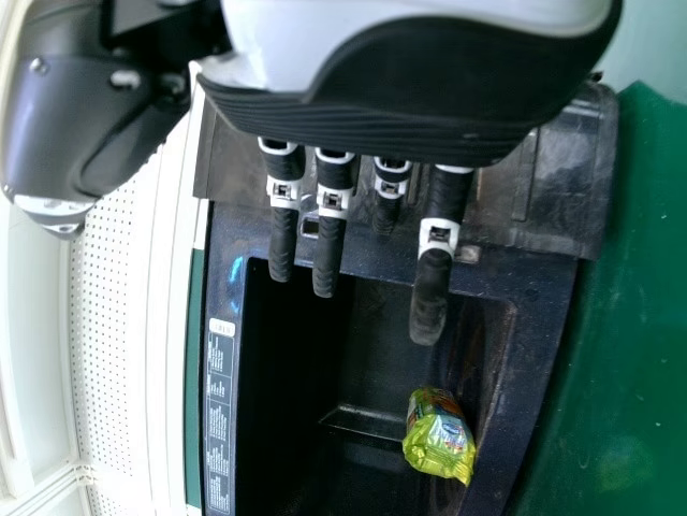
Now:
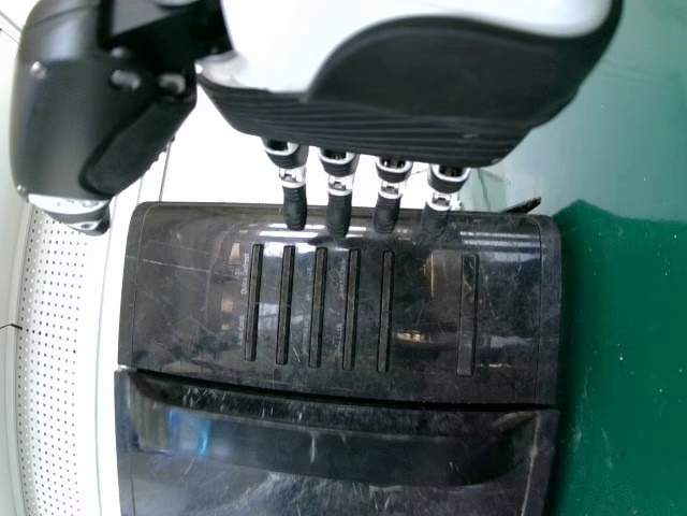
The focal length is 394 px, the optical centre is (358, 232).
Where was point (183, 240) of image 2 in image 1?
hidden
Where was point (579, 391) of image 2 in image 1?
[621, 254]
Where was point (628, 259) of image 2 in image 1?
[677, 126]
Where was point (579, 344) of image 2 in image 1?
[625, 209]
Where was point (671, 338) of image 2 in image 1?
out of view
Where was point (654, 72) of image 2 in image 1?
out of view
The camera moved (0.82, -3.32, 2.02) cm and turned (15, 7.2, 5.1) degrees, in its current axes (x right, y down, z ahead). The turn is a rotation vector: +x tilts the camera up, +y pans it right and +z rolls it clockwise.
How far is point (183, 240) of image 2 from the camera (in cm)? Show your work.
Same point in image 1: hidden, so can't triangulate
Depth ≈ 19.3 cm
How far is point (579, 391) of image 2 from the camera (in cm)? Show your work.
Same point in image 1: (621, 254)
Lens distortion: too large to triangulate
Depth ≈ 17.5 cm
